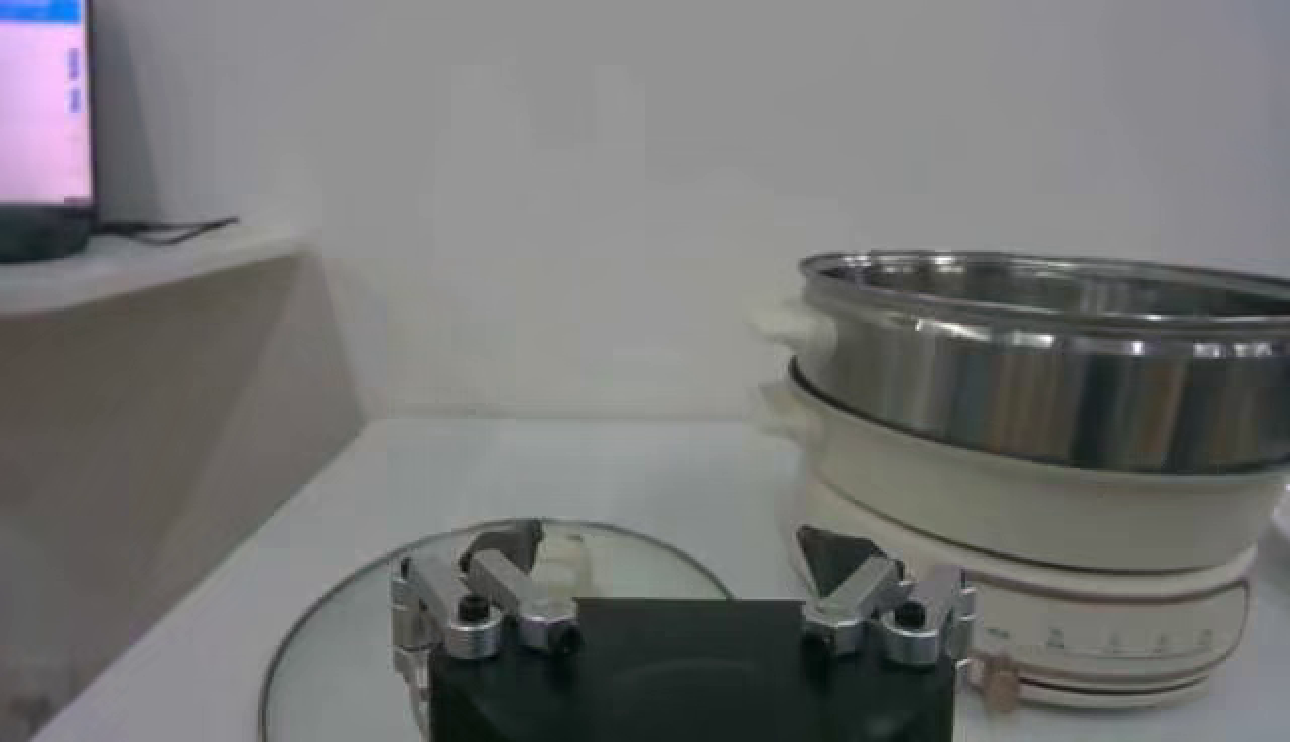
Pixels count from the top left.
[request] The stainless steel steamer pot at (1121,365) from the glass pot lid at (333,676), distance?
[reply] 45.9 centimeters
